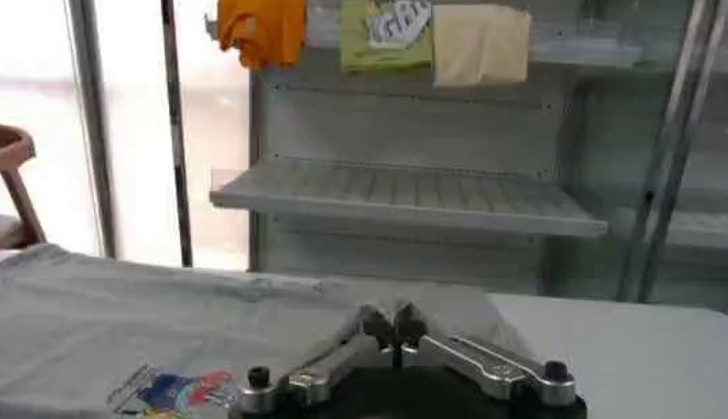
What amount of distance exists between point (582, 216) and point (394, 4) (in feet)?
2.040

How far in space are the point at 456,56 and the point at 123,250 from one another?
1.542 meters

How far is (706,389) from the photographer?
33.0 cm

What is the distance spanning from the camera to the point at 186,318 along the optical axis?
39.1 centimetres

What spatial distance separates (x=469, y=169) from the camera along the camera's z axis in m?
1.332

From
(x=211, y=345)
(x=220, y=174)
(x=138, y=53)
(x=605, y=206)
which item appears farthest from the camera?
(x=138, y=53)

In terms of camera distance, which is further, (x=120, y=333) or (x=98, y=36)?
(x=98, y=36)

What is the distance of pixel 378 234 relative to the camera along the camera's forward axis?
1383 mm

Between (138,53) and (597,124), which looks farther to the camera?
(138,53)

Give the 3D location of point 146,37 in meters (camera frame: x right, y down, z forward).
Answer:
(-0.742, -0.585, 1.561)

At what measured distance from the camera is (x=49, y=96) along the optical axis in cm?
167.8

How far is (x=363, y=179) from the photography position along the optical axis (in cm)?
119.5

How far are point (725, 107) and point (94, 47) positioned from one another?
2028 millimetres

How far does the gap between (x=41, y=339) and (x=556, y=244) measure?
1.237 meters

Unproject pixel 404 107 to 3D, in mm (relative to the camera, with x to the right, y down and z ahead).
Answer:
(117, -294, 1298)

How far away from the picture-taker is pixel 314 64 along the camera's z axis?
4.212 ft

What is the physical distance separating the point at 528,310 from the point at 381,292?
150 millimetres

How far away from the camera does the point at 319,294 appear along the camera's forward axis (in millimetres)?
444

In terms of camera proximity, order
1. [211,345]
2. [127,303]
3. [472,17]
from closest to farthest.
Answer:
[211,345], [127,303], [472,17]

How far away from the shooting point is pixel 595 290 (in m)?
1.018

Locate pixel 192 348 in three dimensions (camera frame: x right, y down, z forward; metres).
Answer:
(-0.135, 0.110, 0.350)

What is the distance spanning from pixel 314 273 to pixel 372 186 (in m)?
0.438
